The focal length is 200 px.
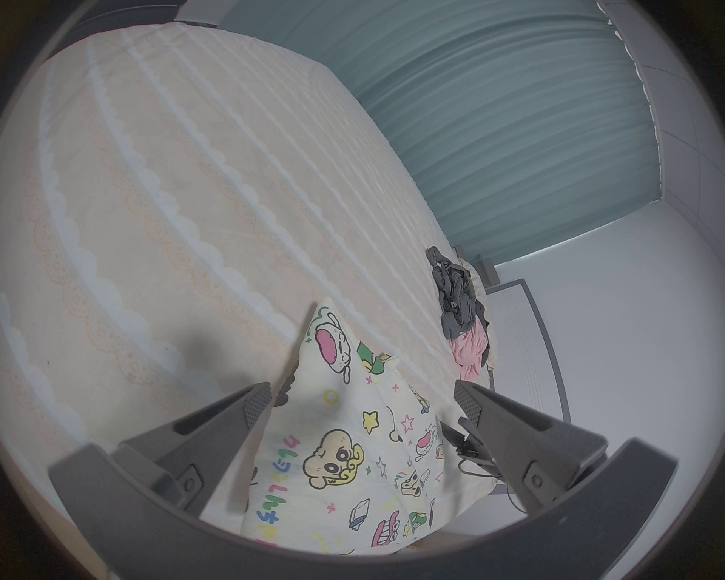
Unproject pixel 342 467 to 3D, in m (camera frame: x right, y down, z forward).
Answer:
(-0.013, 0.121, 0.105)

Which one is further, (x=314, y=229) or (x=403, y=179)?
(x=403, y=179)

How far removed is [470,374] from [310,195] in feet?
2.16

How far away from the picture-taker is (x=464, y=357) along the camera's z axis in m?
0.54

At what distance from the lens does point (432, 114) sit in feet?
3.17

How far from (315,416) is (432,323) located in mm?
413

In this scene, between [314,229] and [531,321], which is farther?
[531,321]

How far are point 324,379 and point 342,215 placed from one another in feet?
0.81

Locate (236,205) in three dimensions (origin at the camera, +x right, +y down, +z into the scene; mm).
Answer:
(-119, -80, 159)

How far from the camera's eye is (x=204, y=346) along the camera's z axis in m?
0.11

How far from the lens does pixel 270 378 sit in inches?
5.54

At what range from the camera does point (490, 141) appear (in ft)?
3.21

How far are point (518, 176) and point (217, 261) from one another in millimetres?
1778

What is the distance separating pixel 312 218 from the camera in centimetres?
24.2

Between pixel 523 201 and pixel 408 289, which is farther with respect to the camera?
pixel 523 201

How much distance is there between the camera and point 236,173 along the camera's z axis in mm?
166

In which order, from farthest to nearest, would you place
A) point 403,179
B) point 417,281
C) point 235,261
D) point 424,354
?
point 403,179, point 417,281, point 424,354, point 235,261

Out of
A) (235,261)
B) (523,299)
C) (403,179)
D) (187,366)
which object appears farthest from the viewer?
(523,299)

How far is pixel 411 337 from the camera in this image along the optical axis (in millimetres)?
355

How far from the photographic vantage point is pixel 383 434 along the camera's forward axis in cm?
16.0

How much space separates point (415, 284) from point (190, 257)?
43.5 centimetres

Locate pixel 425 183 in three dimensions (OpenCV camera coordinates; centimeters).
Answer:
(48.3, -80.1, 132.3)

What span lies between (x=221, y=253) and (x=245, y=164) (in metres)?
0.12
